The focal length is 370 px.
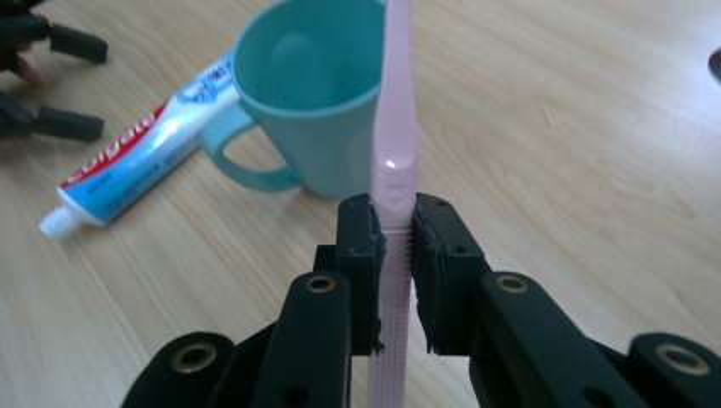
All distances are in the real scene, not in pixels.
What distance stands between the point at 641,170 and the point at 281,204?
0.788 feet

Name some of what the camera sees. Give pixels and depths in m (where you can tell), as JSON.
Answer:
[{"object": "pink toothbrush", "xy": [395, 128]}, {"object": "teal mug", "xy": [306, 94], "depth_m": 0.245}]

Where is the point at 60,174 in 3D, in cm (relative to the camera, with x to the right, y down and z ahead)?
(-23.9, -2.3, 29.2)

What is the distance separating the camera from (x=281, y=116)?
0.525 ft

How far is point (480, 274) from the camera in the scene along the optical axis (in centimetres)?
7.5

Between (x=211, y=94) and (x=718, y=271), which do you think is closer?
(x=718, y=271)

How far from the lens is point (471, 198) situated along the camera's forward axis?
24.4 cm

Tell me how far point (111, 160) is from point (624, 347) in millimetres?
332

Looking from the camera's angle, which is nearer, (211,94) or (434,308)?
(434,308)

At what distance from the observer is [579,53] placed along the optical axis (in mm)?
287

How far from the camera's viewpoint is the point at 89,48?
0.329m

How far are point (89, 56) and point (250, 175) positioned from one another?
246 mm

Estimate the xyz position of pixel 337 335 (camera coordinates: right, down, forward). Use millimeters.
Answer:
(-3, 21, 58)

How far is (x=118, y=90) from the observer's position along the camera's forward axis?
1.070 ft

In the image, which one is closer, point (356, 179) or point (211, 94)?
point (356, 179)

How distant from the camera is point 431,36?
31.2cm

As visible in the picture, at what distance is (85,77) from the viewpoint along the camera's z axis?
0.339 meters

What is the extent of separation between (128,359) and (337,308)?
0.223m
